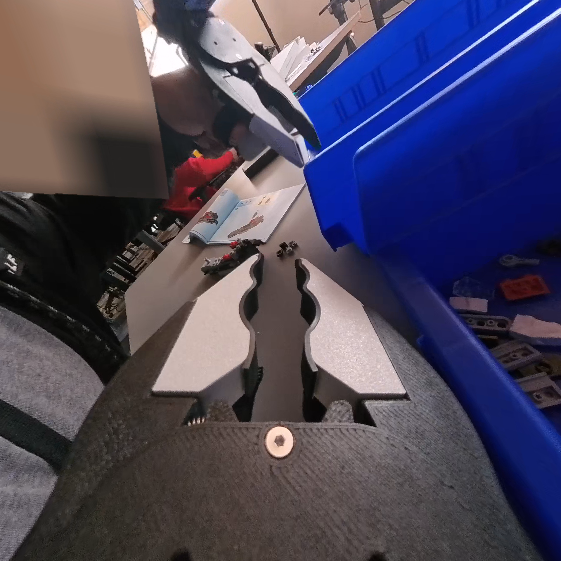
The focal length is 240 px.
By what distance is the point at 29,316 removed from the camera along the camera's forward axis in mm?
199

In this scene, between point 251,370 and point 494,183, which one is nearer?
point 251,370

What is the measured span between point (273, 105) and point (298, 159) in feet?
0.250

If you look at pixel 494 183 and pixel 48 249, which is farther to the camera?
pixel 48 249

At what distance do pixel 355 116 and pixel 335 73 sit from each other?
4.8 cm

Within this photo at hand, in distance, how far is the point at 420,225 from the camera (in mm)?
128

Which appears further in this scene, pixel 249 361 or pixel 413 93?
pixel 413 93

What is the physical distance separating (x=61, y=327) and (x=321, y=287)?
0.820 ft

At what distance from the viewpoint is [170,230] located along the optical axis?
13.068 feet

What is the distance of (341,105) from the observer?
11.00 inches

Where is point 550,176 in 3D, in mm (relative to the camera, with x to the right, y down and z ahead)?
(130, -50, 113)

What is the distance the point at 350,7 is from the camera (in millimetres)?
2667

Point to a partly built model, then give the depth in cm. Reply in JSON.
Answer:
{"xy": [232, 256], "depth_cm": 30.7}

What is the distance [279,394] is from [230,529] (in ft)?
0.478

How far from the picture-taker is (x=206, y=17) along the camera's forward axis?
0.221 meters

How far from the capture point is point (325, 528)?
4.0 cm

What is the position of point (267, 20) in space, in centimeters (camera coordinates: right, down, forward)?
(-19.3, -394.3, 357.1)

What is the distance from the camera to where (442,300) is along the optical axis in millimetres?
100
